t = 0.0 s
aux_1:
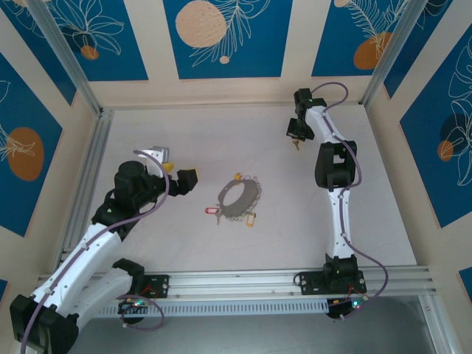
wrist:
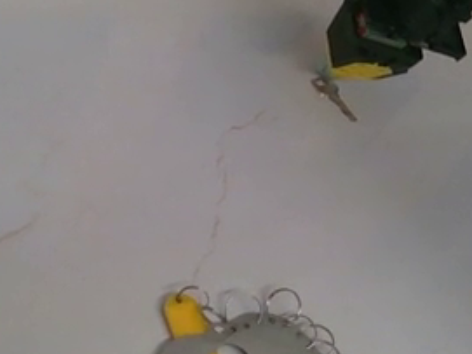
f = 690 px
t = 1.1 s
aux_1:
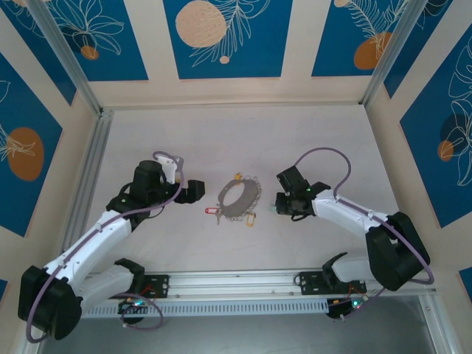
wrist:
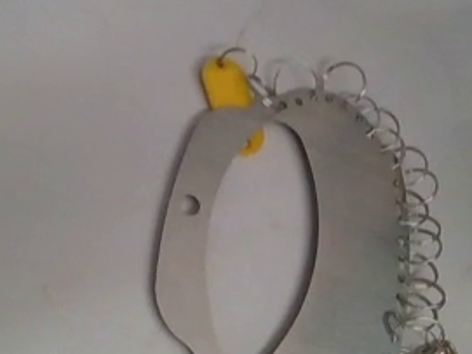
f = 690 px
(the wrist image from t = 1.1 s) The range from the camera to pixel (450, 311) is 13.2 inches.
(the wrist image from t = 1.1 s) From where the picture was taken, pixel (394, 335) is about 12.2 inches away.
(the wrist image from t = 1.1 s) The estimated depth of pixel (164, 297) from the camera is 10.5 inches.
